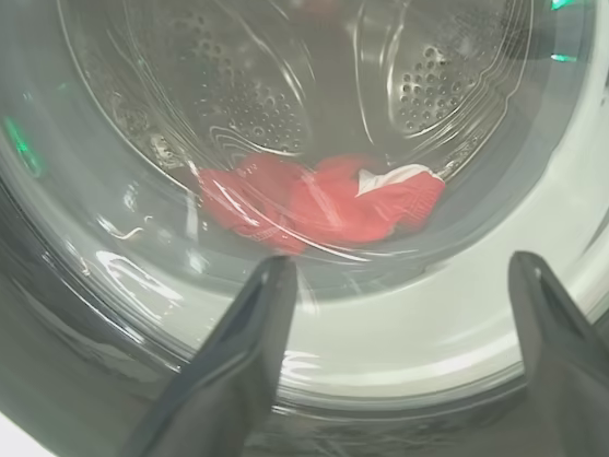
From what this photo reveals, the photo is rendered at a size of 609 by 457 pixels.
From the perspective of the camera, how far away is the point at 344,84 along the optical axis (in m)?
0.322

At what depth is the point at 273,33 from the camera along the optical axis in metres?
0.317

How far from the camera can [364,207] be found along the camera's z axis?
0.349 m

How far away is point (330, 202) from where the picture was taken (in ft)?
1.153

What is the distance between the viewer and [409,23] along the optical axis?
0.984 feet
